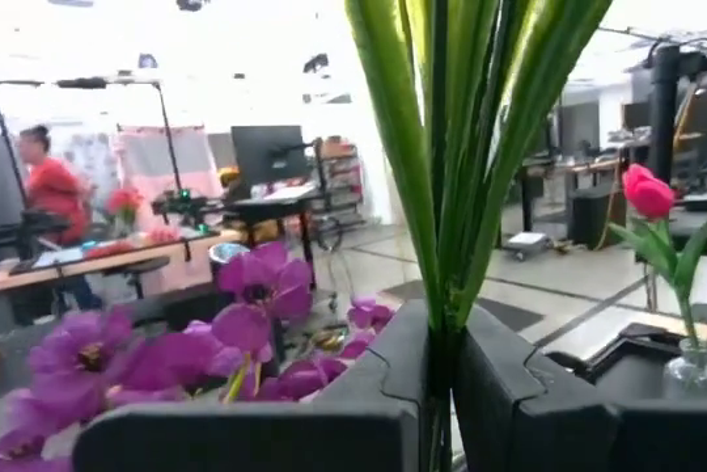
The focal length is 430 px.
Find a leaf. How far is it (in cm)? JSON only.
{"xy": [691, 253], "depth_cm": 41.8}
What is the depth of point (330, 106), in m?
5.483
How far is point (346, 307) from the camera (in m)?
3.378
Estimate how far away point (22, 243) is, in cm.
229.5
